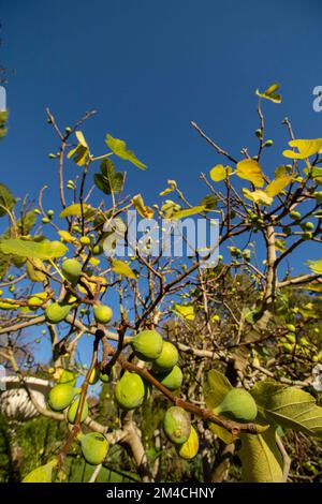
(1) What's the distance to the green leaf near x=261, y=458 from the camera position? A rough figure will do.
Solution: 46 centimetres
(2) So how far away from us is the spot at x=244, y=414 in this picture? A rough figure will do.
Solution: 41 centimetres
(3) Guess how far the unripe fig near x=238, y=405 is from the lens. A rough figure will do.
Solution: 41 centimetres
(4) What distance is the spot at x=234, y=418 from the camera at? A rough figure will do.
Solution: 41 centimetres
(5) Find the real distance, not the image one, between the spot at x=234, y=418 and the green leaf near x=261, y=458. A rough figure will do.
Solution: 9 centimetres
